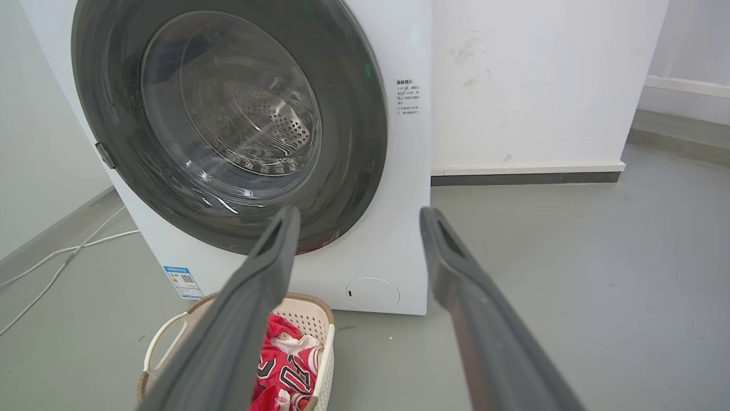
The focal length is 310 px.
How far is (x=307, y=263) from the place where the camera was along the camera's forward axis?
2.044 feet

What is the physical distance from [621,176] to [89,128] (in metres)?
1.505

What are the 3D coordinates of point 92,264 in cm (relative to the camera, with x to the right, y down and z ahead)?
(-90.2, 19.5, 96.1)

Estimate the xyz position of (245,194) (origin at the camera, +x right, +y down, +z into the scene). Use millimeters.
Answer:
(-224, -21, 566)

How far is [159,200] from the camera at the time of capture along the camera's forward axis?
54.1 centimetres

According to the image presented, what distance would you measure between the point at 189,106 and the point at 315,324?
466 millimetres

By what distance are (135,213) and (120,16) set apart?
0.384 m

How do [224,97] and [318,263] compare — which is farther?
[318,263]

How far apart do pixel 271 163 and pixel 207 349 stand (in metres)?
0.523

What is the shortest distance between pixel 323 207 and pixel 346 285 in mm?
230

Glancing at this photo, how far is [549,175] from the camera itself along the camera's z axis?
1088mm

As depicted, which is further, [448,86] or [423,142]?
[448,86]

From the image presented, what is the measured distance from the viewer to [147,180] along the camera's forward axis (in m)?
0.524

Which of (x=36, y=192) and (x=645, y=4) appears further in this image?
(x=36, y=192)

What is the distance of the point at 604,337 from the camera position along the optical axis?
24.64 inches

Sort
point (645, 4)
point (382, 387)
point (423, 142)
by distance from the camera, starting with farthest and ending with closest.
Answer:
point (645, 4)
point (382, 387)
point (423, 142)

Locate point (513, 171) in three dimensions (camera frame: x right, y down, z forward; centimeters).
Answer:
(51.5, -11.9, 108.3)

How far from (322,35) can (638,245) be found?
3.150ft

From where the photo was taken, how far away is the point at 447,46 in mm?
901

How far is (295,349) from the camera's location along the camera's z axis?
602 millimetres

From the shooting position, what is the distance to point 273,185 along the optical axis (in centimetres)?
55.7

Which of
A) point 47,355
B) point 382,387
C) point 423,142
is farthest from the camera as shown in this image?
point 47,355

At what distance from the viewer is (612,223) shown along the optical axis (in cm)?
90.2
